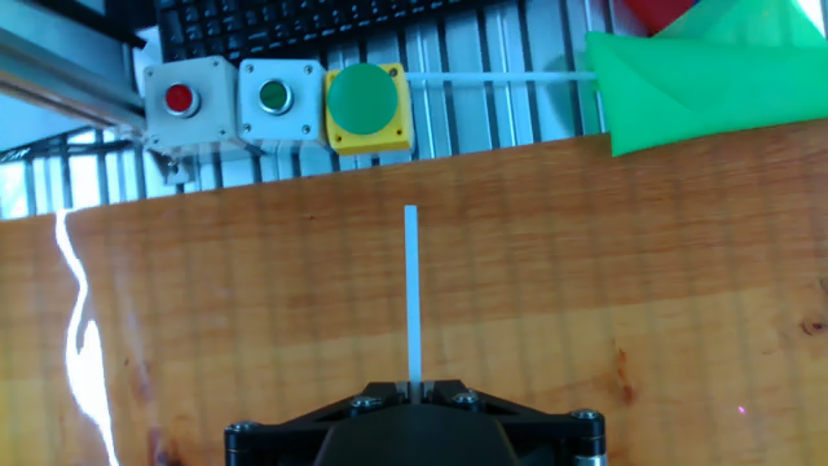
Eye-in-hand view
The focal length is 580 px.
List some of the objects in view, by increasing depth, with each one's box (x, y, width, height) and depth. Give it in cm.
yellow green push button: [327, 63, 71, 72], 49.7 cm
yellow green push button: [259, 80, 33, 35], 50.7 cm
green flag: [587, 0, 241, 157], 52.5 cm

